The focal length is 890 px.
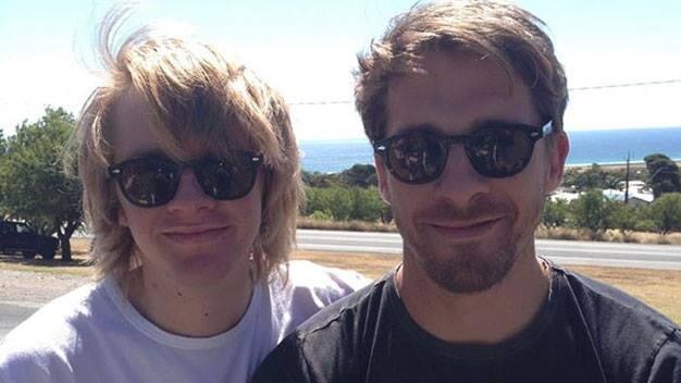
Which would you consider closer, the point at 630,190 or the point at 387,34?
the point at 387,34

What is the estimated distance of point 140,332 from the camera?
9.09ft

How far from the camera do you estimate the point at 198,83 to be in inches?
107

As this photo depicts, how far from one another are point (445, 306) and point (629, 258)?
73.6ft

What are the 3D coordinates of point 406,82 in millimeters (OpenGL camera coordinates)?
(196, 326, -2654)

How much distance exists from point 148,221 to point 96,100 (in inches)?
17.3

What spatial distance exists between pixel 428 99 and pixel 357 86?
361mm

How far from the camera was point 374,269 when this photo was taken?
1917 cm

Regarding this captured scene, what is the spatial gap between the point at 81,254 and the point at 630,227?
63.8ft

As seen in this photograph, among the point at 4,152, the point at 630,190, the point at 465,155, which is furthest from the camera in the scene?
the point at 630,190

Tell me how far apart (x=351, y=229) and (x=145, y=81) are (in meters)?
32.4

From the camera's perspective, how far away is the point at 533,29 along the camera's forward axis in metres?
2.68

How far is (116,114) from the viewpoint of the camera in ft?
9.10

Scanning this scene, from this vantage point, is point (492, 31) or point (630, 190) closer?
point (492, 31)

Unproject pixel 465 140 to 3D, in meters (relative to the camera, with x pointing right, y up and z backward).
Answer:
(0.36, 0.15, -2.57)

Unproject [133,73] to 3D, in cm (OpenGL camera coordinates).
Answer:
(-64, 37, -276)

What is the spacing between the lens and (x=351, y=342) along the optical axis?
2576mm

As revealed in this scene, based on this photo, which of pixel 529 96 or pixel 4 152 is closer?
pixel 529 96

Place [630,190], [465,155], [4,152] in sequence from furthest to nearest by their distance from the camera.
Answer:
[630,190]
[4,152]
[465,155]

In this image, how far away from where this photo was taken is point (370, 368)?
250 cm

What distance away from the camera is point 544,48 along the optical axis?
267 centimetres

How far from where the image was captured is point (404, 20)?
277 cm

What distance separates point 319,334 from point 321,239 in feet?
88.2
